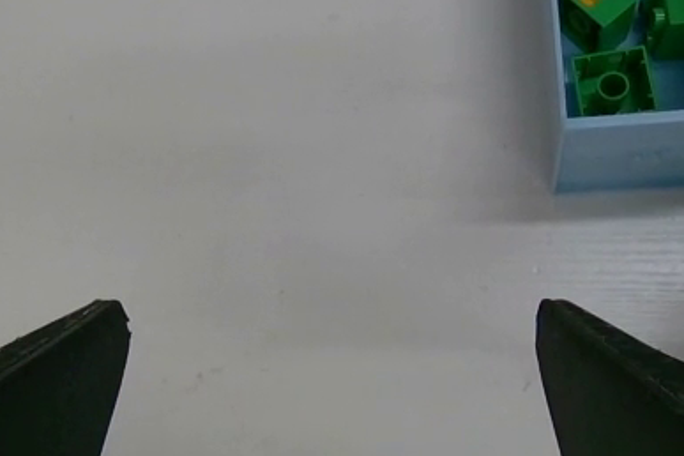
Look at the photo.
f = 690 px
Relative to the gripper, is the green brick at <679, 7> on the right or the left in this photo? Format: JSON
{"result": "right"}

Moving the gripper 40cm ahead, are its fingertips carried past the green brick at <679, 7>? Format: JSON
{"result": true}

